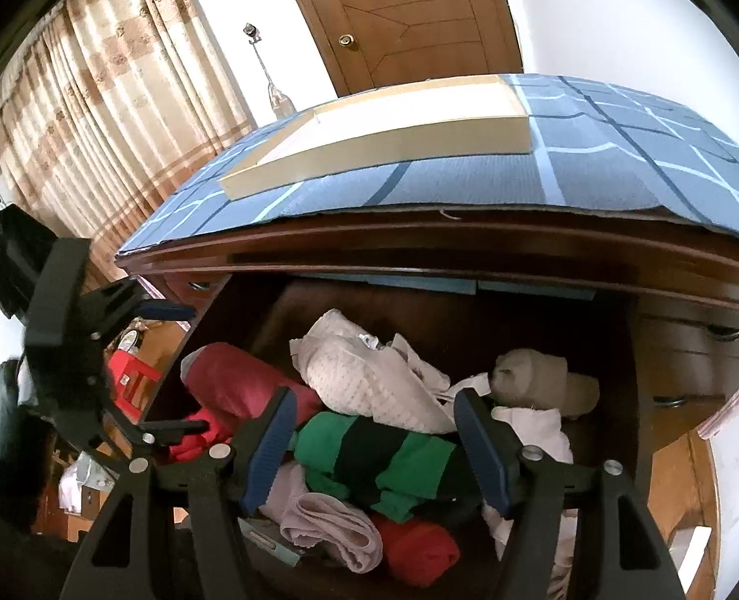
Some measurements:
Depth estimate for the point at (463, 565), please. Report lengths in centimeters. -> 13.1
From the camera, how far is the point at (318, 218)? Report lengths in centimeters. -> 20.3
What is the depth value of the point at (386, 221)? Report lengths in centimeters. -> 17.8
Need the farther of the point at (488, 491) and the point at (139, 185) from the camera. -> point at (139, 185)
